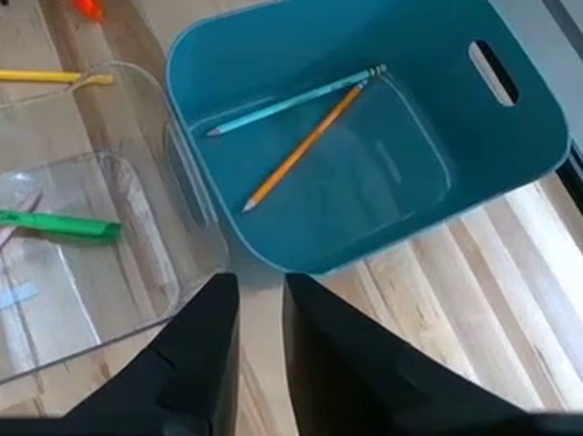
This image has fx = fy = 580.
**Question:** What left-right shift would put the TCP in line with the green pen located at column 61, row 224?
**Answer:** 12.3cm to the left

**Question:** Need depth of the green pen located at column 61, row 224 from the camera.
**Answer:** approximately 42.9cm

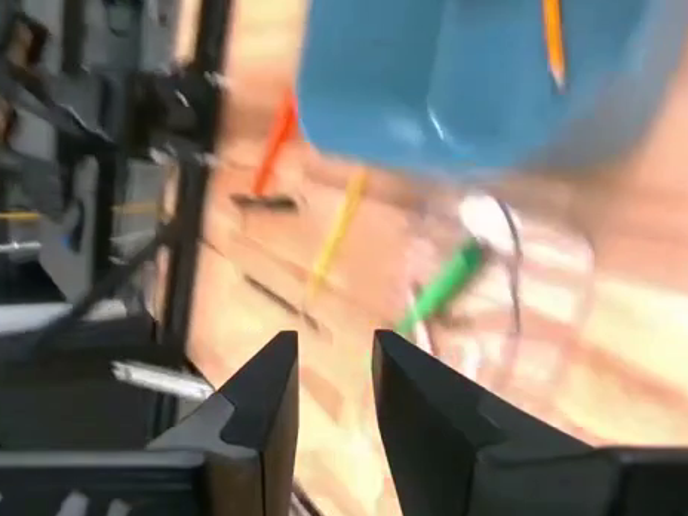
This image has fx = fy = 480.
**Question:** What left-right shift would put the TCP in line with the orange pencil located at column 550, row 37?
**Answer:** 14.9cm to the right

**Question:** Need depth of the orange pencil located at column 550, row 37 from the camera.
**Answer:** approximately 30.0cm

